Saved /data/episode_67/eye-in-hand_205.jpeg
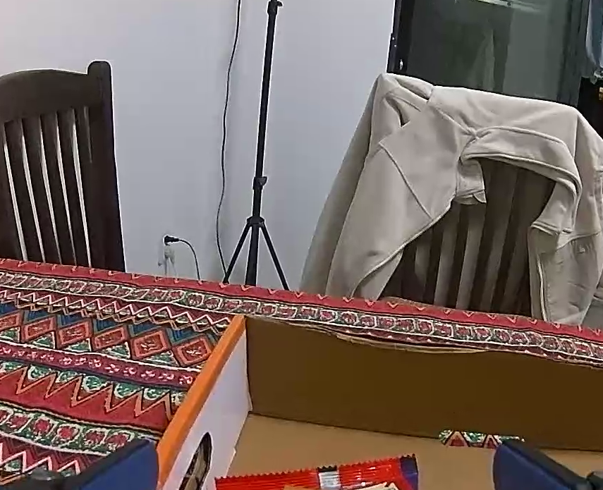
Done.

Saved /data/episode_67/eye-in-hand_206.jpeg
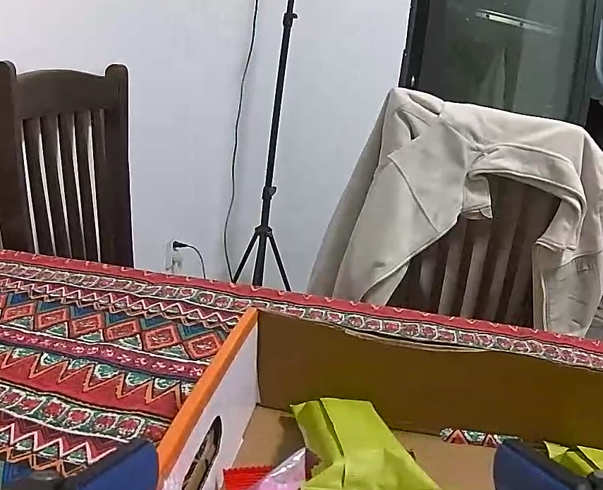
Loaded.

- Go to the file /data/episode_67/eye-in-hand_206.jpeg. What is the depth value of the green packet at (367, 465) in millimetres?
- Approximately 197 mm.
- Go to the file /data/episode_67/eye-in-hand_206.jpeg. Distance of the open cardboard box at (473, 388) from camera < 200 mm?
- No.
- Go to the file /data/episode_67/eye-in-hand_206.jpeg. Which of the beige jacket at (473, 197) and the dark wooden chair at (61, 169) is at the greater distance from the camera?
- The beige jacket.
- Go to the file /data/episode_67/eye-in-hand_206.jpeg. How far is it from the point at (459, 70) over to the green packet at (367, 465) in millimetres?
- Approximately 1809 mm.
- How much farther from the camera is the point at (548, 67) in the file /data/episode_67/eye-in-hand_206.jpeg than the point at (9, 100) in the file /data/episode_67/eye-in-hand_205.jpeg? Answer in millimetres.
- 1067 mm.
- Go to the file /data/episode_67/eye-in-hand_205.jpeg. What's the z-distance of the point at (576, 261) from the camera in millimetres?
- Approximately 970 mm.
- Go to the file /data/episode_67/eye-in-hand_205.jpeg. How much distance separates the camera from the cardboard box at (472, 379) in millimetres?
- Approximately 297 mm.
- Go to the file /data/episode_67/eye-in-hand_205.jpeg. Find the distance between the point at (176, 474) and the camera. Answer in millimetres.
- Approximately 194 mm.
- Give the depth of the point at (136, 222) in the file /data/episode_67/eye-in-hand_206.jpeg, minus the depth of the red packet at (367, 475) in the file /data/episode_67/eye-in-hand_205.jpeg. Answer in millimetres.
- 946 mm.
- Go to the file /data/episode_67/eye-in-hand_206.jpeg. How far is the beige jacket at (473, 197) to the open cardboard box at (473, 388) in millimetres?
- Approximately 748 mm.
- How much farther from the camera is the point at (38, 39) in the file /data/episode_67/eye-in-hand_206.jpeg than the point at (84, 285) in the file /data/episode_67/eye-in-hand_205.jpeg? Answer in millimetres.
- 220 mm.
